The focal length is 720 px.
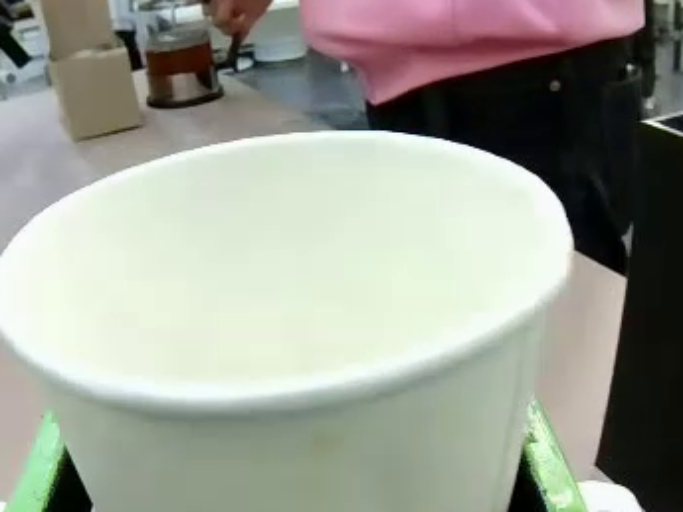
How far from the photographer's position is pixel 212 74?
0.86m

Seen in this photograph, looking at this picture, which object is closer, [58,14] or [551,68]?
[551,68]

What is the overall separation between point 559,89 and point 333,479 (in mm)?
583

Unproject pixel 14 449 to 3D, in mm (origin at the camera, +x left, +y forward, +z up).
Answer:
(149, 302, -92)

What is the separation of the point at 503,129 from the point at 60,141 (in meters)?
0.48

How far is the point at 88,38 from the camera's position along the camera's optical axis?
80.5 centimetres

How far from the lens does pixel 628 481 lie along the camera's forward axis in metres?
0.26

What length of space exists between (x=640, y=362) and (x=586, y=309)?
0.470 ft

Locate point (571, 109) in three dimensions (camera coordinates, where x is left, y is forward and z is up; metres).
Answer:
(-0.203, 0.602, 0.125)

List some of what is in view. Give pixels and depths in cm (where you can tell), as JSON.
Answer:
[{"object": "white paper cup", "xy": [290, 376]}, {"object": "clear press jug", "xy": [175, 20]}, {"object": "drink", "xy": [181, 72], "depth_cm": 84.3}]

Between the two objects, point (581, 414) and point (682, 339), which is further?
point (581, 414)

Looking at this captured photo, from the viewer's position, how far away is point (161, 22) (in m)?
0.83

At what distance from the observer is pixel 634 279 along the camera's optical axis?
234mm

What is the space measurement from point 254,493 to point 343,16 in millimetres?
596

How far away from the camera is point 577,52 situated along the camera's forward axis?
58.4cm

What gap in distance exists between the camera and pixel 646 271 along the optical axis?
8.96 inches

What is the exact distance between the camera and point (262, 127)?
2.413 feet

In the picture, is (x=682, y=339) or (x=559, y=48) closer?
(x=682, y=339)
